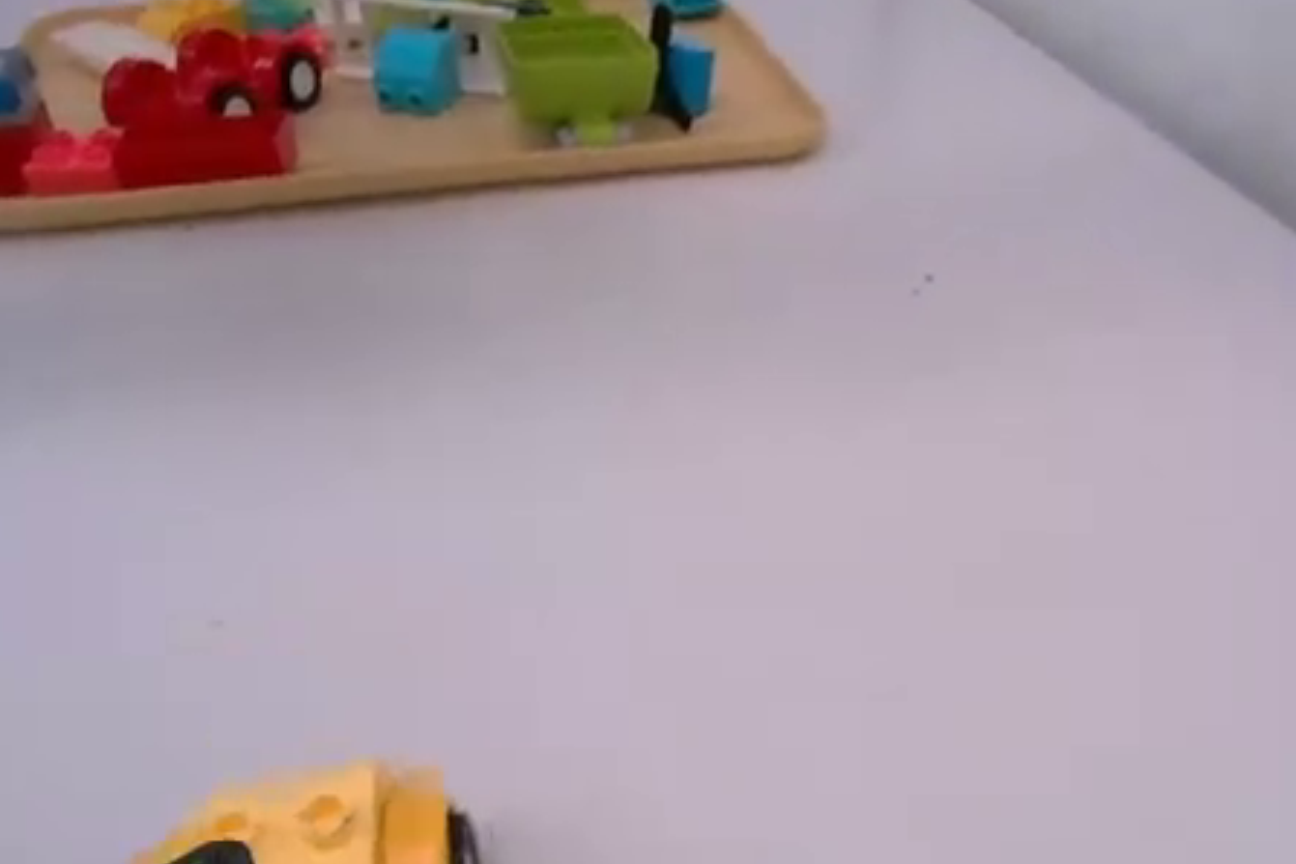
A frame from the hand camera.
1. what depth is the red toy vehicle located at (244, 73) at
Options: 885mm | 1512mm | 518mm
518mm
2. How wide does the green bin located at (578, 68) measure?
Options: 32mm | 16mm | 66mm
66mm
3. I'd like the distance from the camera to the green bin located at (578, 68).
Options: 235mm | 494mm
494mm
